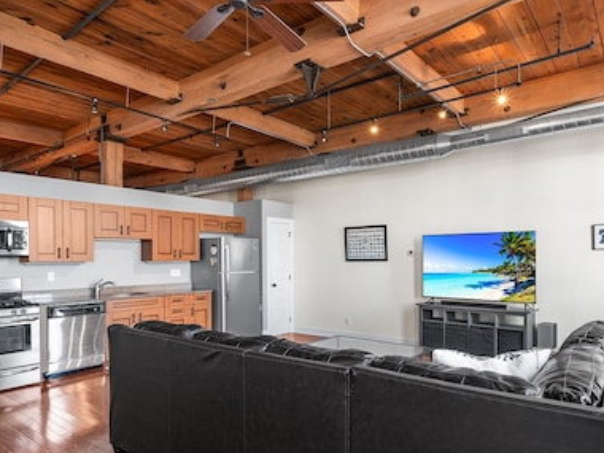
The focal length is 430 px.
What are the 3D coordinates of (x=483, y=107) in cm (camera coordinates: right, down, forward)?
(217, -140, 487)

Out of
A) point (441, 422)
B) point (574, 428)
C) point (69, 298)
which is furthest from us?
point (69, 298)

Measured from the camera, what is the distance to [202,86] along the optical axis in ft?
15.0

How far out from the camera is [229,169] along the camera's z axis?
808 cm

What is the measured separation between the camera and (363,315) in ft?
21.7

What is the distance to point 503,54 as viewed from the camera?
12.9 ft

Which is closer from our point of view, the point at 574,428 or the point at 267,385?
the point at 574,428

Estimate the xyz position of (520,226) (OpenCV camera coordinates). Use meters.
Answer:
(2.75, 0.00, 4.99)

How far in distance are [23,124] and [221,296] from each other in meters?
3.57

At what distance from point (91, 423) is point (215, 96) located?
3.10m

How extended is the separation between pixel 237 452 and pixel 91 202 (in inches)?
184

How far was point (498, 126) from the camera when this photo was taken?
15.2 feet

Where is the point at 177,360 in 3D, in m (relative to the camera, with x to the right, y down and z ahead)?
(-0.70, 0.78, 2.57)

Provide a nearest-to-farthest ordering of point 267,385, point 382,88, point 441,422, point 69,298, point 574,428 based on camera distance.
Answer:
1. point 574,428
2. point 441,422
3. point 267,385
4. point 382,88
5. point 69,298

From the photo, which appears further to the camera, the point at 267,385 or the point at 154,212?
the point at 154,212

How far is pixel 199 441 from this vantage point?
7.88 ft

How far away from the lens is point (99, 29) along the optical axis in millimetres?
3915

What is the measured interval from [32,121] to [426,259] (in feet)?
18.8

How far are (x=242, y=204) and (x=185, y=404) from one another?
5.47 m

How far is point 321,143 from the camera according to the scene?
663 cm

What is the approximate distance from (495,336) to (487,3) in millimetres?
3552

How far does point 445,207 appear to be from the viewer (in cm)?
571

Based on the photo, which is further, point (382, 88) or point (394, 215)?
point (394, 215)
